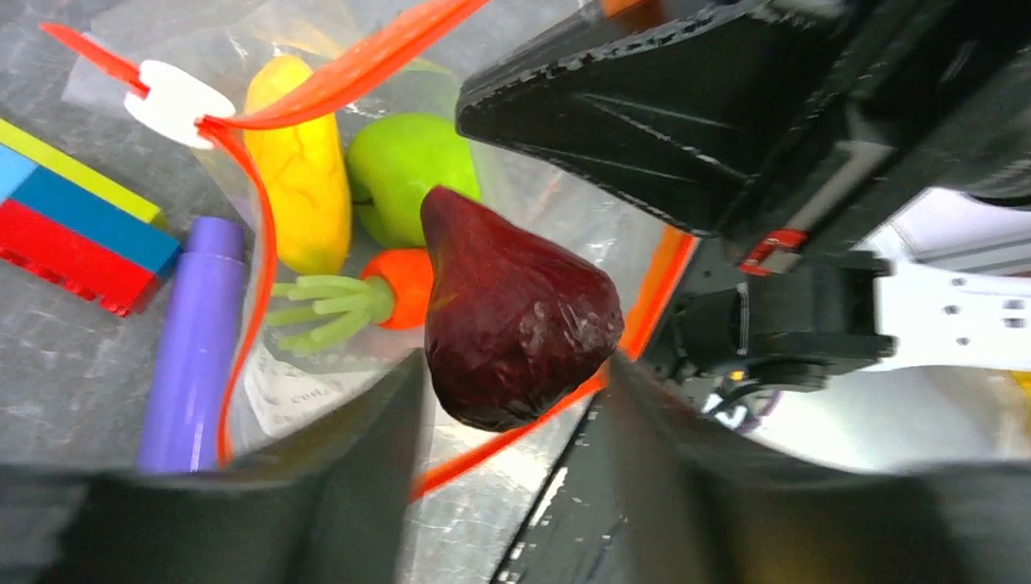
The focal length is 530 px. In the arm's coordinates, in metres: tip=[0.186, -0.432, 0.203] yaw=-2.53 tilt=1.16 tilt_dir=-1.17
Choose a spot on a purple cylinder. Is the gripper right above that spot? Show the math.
Purple cylinder: at (202, 319)
Where the gripper would land: (516, 359)
Offset right in the image ≈ -0.096 m
Offset up in the image ≈ 0.031 m
Image right, in the arm's axes = (cos(yaw), sin(yaw)) = (cos(-2.53), sin(-2.53)) = (-0.819, -0.574)
Image up, in the arm's axes = (-sin(yaw), cos(yaw)) = (0.574, -0.819)
Move = offset right × image right + offset up × image up = -0.096 × (-0.819, -0.574) + 0.031 × (0.574, -0.819) = (0.096, 0.030) m
New position = tip + move = (0.186, -0.432) + (0.096, 0.030) = (0.282, -0.402) m
Length of the move = √(0.096² + 0.030²) = 0.101 m
Lined up (within 0.02 m)? 0.101 ≥ 0.02, so no
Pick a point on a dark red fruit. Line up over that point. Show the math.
Dark red fruit: at (524, 316)
Where the gripper would land: (516, 359)
Offset right in the image ≈ -0.011 m
Offset up in the image ≈ 0.007 m
Image right, in the arm's axes = (cos(yaw), sin(yaw)) = (cos(-2.53), sin(-2.53)) = (-0.819, -0.574)
Image up, in the arm's axes = (-sin(yaw), cos(yaw)) = (0.574, -0.819)
Move = offset right × image right + offset up × image up = -0.011 × (-0.819, -0.574) + 0.007 × (0.574, -0.819) = (0.013, 0.001) m
New position = tip + move = (0.186, -0.432) + (0.013, 0.001) = (0.199, -0.431) m
Length of the move = √(0.013² + 0.001²) = 0.013 m
Lined up to begin with (within 0.02 m)? 0.013 < 0.02, so yes
